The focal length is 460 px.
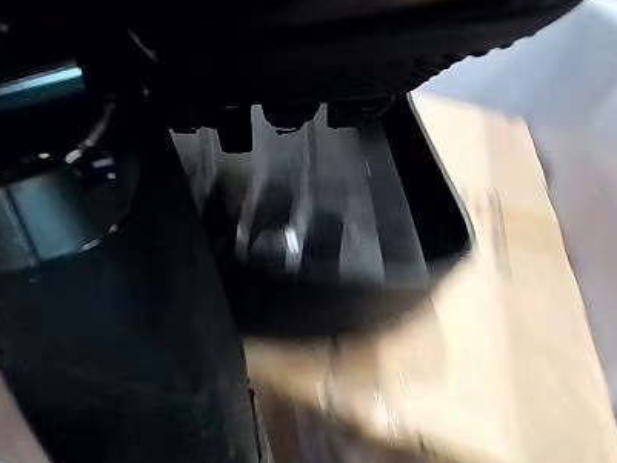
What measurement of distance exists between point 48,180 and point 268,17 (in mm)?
31

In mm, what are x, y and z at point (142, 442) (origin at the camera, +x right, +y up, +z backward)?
(-25, -32, -68)

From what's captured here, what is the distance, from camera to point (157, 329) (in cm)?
5.9

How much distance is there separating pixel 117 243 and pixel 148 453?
36mm

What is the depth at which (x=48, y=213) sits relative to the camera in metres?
0.048

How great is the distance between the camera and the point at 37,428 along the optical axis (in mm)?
63

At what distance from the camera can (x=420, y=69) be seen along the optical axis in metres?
0.068

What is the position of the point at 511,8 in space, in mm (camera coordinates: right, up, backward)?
(24, 26, -58)

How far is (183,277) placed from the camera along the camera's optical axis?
0.061 m

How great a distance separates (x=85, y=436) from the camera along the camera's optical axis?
6.5 cm

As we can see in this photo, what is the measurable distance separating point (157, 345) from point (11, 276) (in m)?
0.020

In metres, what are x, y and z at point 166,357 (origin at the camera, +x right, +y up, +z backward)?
(-0.019, -0.017, -0.062)

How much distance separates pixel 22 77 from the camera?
48mm

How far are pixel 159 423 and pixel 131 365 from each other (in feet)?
0.041

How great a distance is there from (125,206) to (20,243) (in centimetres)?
1.2

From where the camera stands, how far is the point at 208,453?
0.238 feet

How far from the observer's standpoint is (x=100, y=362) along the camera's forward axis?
0.192 feet
